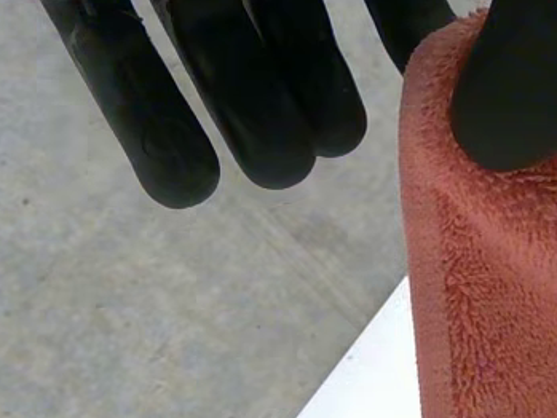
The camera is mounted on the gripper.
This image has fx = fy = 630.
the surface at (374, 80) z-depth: 67.9 centimetres
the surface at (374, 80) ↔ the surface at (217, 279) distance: 27.4 centimetres
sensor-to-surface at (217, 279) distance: 60.4 centimetres
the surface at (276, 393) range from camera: 61.3 centimetres
